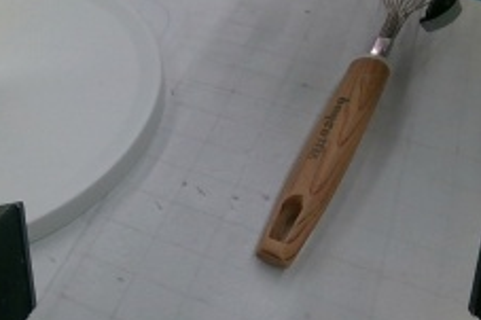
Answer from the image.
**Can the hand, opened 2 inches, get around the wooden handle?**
Yes.

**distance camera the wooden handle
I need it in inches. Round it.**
The z-distance from the camera to the wooden handle is 8 inches.

